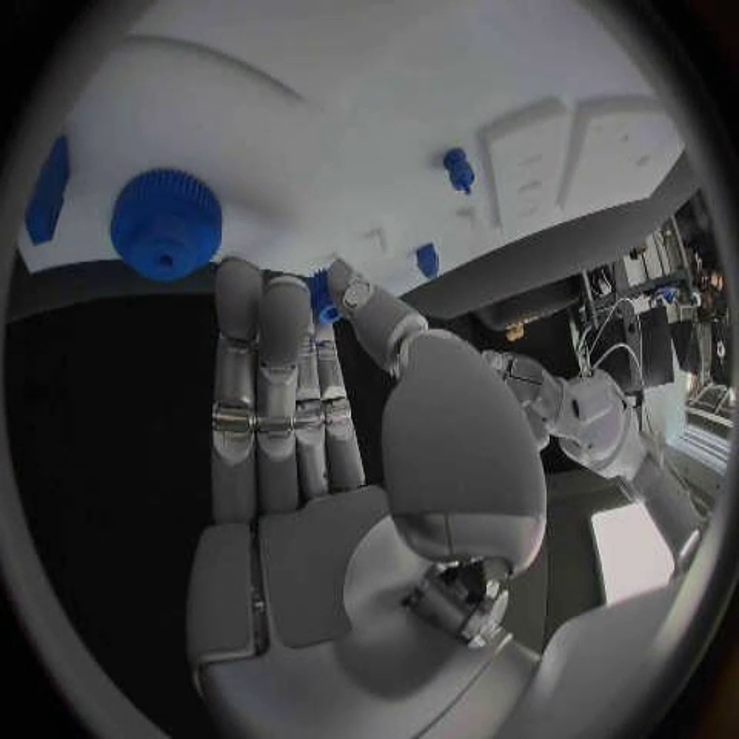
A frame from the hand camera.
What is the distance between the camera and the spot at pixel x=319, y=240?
5.5 in
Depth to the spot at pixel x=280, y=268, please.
6.2 in
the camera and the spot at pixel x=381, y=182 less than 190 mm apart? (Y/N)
Y
